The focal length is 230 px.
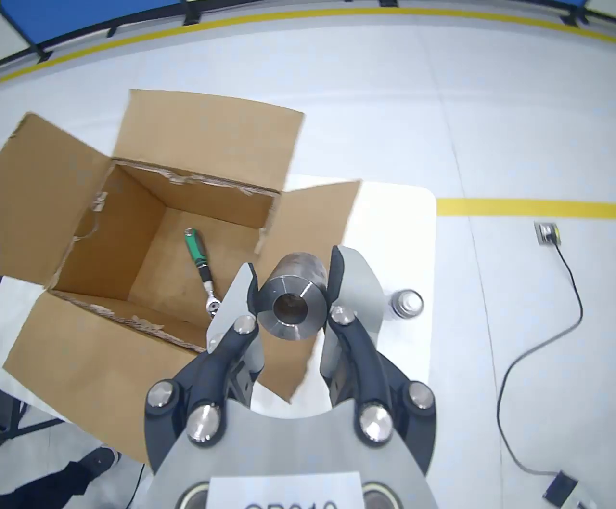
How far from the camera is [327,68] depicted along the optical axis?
145.6 centimetres

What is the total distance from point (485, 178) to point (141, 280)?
4.990 ft

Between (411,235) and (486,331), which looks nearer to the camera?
(411,235)

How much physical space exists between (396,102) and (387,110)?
0.289ft

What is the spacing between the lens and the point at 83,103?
1556 millimetres

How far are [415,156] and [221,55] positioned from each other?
1518 mm

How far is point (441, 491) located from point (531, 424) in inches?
17.23

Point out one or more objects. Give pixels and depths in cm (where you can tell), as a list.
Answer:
- small metal cylinder (407,304): 33.3 cm
- hollow steel cylinder (291,308)
- green handle (196,248): 47.0 cm

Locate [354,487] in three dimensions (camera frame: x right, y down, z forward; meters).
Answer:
(0.014, 0.054, 0.052)

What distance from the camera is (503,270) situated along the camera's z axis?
3.211 feet

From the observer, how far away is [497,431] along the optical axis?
819 millimetres

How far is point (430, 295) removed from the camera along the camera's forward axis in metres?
0.429

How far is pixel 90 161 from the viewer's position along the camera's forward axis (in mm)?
363

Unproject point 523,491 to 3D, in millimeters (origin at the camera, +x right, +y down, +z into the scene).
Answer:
(862, 879, 746)

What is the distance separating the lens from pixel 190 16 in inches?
66.69

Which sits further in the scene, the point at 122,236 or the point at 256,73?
the point at 256,73

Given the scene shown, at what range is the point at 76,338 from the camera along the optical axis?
0.305 meters
